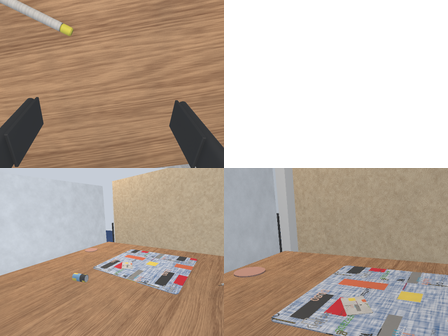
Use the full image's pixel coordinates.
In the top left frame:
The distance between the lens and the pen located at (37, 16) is 11.9 cm.
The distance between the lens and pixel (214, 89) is 15.3 cm.
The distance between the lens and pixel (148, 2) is 12.1 cm.
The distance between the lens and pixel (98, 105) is 16.0 cm.
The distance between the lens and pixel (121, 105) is 16.0 cm.
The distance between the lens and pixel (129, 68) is 14.4 cm.
